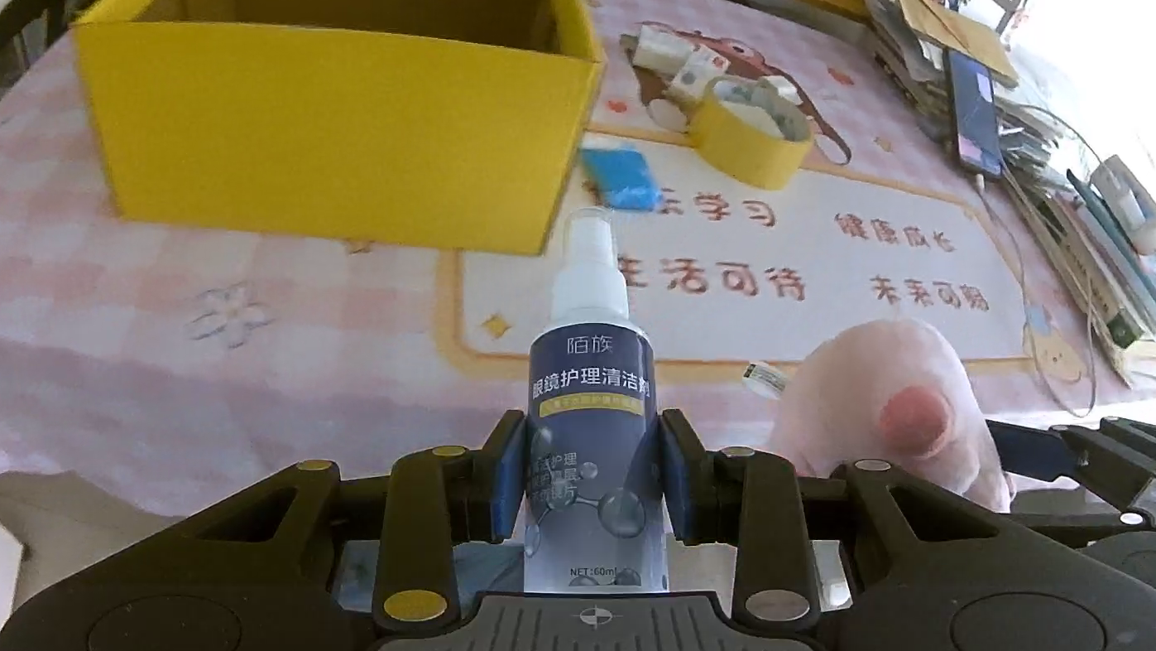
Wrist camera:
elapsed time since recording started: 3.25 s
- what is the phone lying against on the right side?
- the phone is leaning on a messy stack of papers and books.
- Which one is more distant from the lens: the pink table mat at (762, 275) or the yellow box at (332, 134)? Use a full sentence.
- Looking at the pink table mat at (762, 275) and the yellow box at (332, 134), the one further back is the pink table mat.
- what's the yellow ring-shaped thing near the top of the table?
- a roll of tape
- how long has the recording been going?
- 3.25 s
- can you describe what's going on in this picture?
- a black gripper is holding a small bottle with a dark blue label in front of a table. the table has a pink checked cover with cartoon prints and chinese writing, and there's an open yellow box on the left. a pale pink plush-looking thing and some clutter sit on the right.
